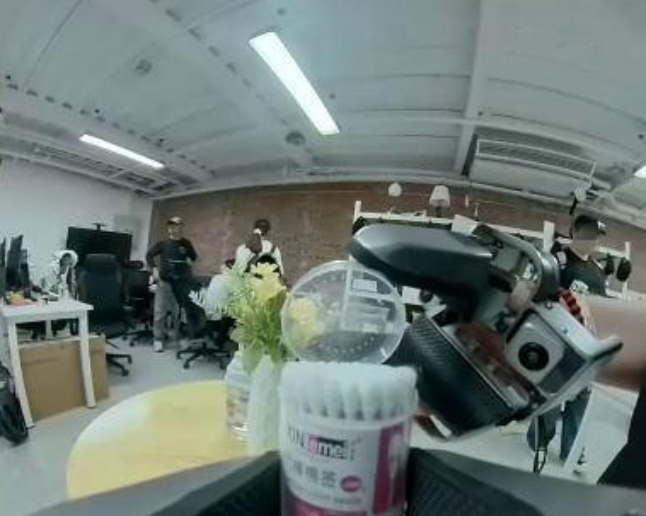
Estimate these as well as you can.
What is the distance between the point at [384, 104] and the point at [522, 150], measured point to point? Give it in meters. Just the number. 1.45
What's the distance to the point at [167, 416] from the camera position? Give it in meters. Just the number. 0.44
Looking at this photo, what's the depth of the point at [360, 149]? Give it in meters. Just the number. 3.49
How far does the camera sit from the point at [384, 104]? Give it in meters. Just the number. 2.54
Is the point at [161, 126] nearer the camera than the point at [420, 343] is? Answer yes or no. no
